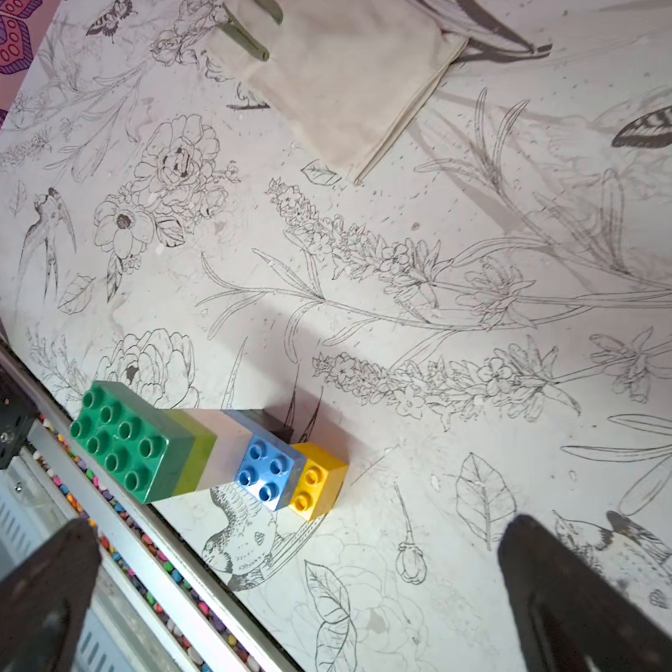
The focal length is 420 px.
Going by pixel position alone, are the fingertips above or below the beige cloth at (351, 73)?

below

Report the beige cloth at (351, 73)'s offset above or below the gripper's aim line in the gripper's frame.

up by 8.9cm

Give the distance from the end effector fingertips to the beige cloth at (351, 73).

34.8cm

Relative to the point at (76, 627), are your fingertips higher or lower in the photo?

higher

